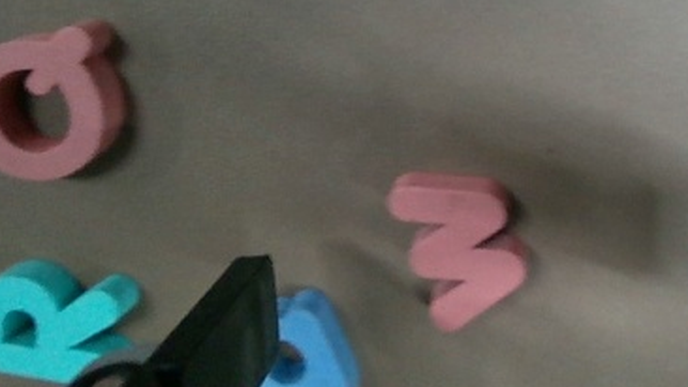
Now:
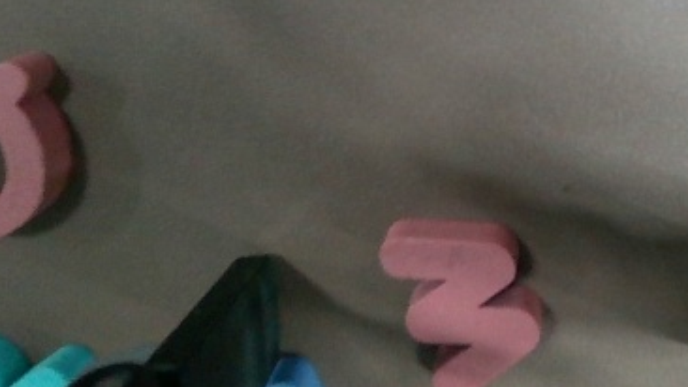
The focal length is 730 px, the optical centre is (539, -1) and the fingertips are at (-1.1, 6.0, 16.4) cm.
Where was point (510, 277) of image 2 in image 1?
[501, 224]
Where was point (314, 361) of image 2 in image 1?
[329, 292]
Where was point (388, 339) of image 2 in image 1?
[393, 273]
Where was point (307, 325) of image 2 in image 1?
[323, 260]
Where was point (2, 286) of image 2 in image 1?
[62, 220]
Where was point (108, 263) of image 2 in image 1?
[152, 204]
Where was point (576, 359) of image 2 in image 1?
[556, 294]
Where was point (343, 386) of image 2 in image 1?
[353, 311]
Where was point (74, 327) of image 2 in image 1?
[121, 259]
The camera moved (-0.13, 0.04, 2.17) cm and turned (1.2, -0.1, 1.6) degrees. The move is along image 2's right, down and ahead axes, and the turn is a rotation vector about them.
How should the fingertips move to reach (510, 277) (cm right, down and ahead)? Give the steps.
Same point in image 1: (501, 224)
Lens distortion: small
With the camera's turn undone = (501, 224) rotated by (-1.2, 0.1, -1.6) degrees = (509, 242)
Parallax in y = 242 - 277 = -35 px
Pixels from centre = 242 - (-1) = 243 px
Depth = (focal length × move down - pixels from centre × move ahead) / parallax = (730 × 0.04 - 243 × 2.17) / (-35) = (29.2 - 527.31) / (-35) = -498.11 / (-35) = 14.2 cm
Right of the camera = (x - centre x) × depth / focal length = (510 - 539) × 14.2 / 730 = -0.6 cm
Down from the camera = (y - centre y) × depth / focal length = (277 - (-1)) × 14.2 / 730 = 5.4 cm
From the fingertips = (right, down, depth) - fingertips = (-0.6, 5.4, 14.2) - (-1.1, 6.0, 16.4) = (0.5, -0.6, -2.2) cm
Between the fingers? yes
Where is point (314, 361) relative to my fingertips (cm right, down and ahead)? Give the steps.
Same point in image 1: (329, 292)
Lens distortion: small
With the camera's turn undone = (329, 292) rotated by (-1.2, 0.1, -1.6) degrees = (337, 316)
Parallax in y = 316 - 361 = -45 px
Pixels from centre = 316 - (-1) = 317 px
Depth = (focal length × move down - pixels from centre × move ahead) / parallax = (730 × 0.04 - 317 × 2.17) / (-45) = (29.2 - 687.89) / (-45) = -658.69 / (-45) = 14.6 cm
Right of the camera = (x - centre x) × depth / focal length = (314 - 539) × 14.6 / 730 = -4.5 cm
Down from the camera = (y - centre y) × depth / focal length = (361 - (-1)) × 14.6 / 730 = 7.2 cm
From the fingertips = (right, down, depth) - fingertips = (-4.5, 7.2, 14.6) - (-1.1, 6.0, 16.4) = (-3.4, 1.2, -1.8) cm
Between the fingers? maybe
